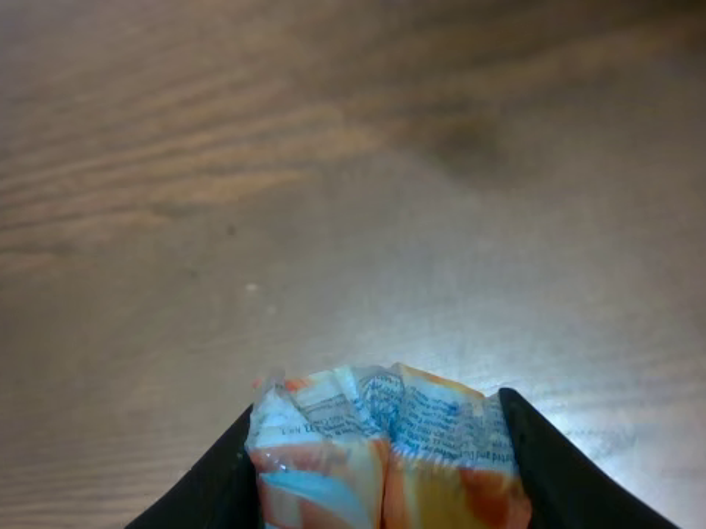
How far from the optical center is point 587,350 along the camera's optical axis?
0.241 metres

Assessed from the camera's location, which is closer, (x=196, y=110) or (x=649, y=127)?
(x=649, y=127)

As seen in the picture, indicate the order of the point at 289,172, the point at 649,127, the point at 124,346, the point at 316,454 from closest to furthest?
the point at 316,454
the point at 649,127
the point at 289,172
the point at 124,346

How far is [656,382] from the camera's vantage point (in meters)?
0.234

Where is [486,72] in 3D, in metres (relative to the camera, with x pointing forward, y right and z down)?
(0.240, 0.068, -0.098)

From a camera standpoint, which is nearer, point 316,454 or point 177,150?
point 316,454

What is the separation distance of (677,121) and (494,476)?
8.84 inches

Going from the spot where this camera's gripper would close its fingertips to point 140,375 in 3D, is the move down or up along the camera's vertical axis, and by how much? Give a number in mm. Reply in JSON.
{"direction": "down", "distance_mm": 37}

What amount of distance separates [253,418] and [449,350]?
0.623 ft

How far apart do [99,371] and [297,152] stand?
196mm

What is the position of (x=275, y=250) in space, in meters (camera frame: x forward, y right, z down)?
(0.279, -0.044, -0.008)

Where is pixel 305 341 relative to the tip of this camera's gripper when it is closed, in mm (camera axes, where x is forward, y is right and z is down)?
(185, -32, 11)

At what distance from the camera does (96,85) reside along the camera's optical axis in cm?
29.7

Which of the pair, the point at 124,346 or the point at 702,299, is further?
the point at 124,346

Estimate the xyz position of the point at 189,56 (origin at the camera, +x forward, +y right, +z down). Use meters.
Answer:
(0.280, -0.095, -0.121)

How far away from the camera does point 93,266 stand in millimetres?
312

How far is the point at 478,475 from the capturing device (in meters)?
0.072

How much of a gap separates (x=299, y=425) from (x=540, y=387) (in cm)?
20.7

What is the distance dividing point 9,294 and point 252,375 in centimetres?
18.2

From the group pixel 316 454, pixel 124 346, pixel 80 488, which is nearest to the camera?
pixel 316 454

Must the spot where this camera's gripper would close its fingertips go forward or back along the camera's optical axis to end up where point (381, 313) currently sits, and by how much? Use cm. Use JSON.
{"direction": "forward", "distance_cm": 17.2}

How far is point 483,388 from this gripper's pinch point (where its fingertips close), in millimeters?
178

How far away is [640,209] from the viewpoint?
0.228m

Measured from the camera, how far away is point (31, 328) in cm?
33.0

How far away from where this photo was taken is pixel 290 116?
0.268 meters

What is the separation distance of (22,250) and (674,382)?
0.398 metres

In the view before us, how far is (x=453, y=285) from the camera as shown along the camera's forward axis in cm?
25.5
